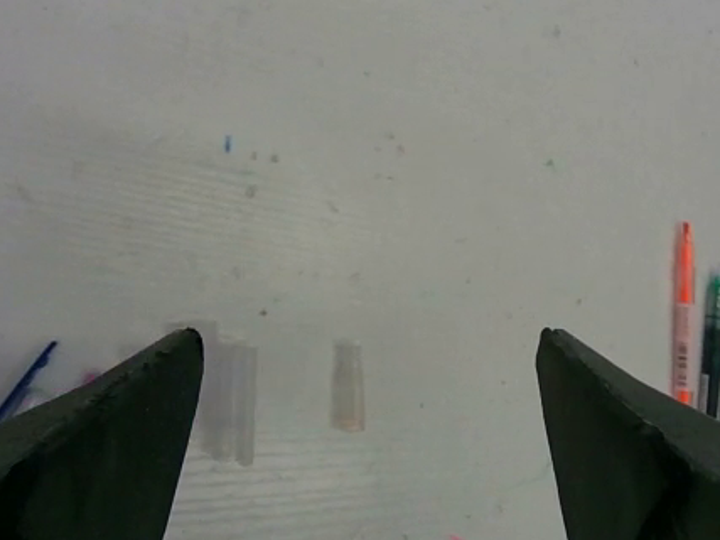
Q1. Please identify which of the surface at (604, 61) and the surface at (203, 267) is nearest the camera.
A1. That's the surface at (203, 267).

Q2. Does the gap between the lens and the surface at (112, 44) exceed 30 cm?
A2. No

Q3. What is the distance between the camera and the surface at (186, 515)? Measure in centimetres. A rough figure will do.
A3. Around 24 cm.

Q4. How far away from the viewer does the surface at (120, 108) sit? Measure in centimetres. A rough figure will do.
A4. The depth is 23 cm.

